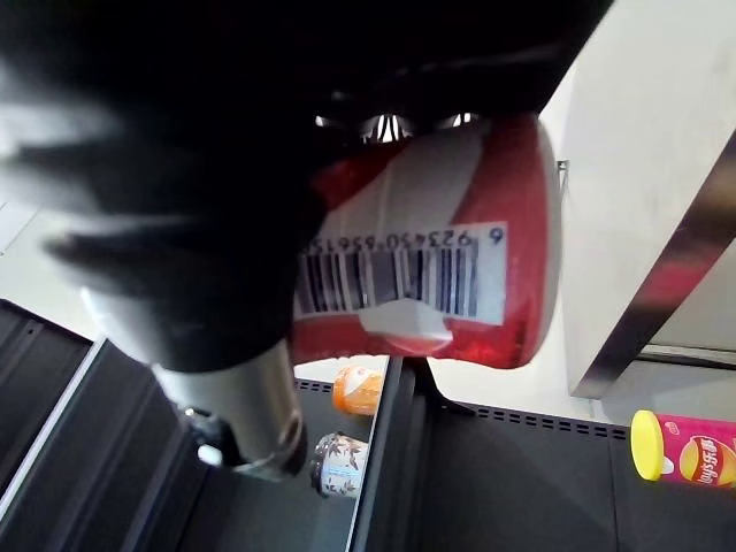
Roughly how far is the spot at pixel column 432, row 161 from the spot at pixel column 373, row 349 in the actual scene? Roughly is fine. 45 mm.
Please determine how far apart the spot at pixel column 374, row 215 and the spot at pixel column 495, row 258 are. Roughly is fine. 26 mm.
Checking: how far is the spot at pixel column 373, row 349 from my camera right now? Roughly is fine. 85 mm.
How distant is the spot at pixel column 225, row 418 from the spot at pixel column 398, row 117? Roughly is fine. 75 mm.
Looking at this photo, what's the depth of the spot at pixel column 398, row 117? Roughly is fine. 79 mm.
